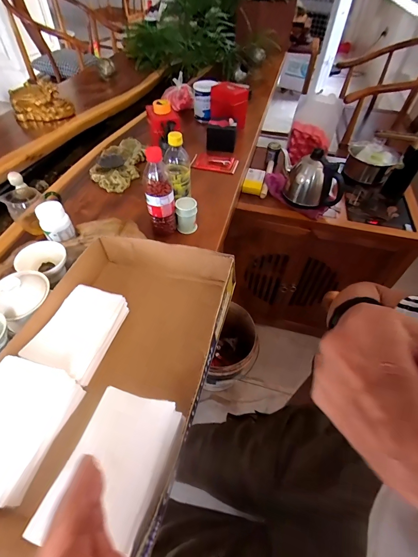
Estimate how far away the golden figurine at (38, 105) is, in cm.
110.3
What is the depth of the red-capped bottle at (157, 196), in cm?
65.8
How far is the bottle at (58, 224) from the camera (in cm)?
62.6
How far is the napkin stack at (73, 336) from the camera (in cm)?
46.0
